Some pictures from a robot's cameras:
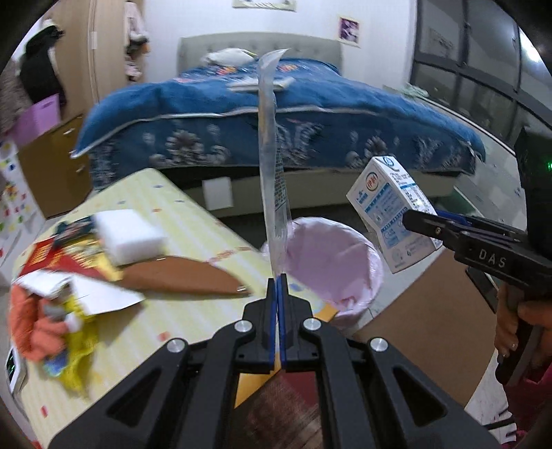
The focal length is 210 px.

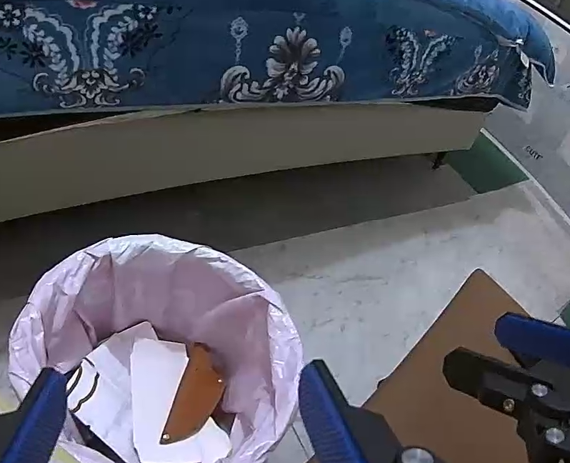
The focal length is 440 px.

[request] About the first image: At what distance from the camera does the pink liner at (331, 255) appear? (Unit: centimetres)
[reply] 58.1 cm
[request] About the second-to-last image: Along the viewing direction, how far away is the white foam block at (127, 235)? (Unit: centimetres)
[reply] 20.1 cm
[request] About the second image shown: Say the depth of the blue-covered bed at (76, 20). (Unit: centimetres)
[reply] 40.6 cm
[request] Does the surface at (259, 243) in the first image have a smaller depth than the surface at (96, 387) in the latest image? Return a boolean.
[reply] false
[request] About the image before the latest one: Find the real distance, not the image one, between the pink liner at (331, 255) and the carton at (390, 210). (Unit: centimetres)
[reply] 41.4 cm
